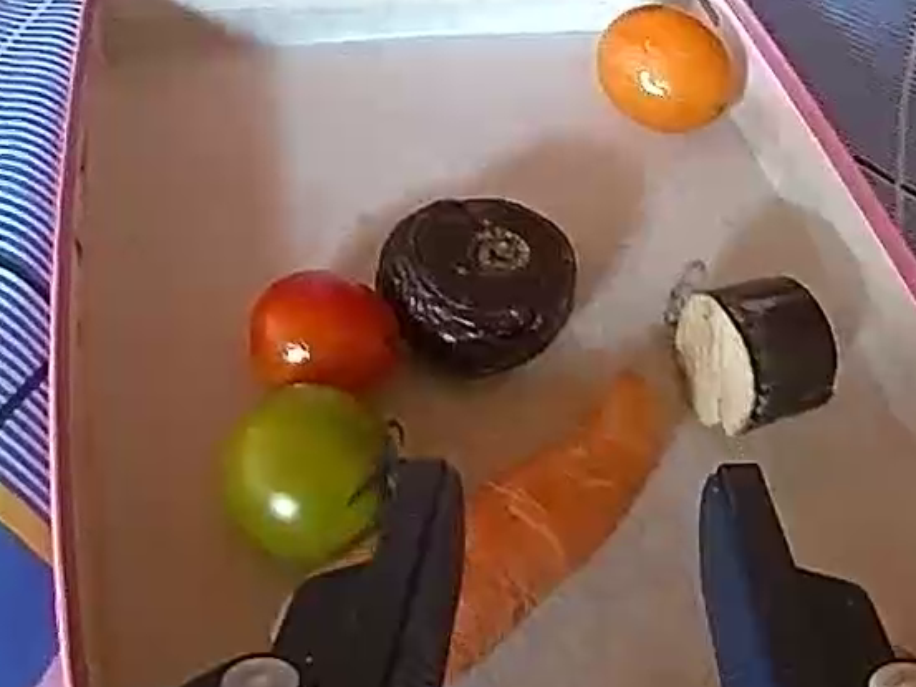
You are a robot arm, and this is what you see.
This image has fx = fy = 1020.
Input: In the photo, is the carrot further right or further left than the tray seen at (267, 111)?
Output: right
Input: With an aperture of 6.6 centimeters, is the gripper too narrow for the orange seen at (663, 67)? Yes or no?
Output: no
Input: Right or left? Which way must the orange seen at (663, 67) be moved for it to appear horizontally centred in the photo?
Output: left
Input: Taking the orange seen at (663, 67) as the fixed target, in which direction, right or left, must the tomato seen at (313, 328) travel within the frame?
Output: right
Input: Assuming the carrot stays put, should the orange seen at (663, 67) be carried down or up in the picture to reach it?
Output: down
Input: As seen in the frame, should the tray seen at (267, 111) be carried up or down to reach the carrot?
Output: down
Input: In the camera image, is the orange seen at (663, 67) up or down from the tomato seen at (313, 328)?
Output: up
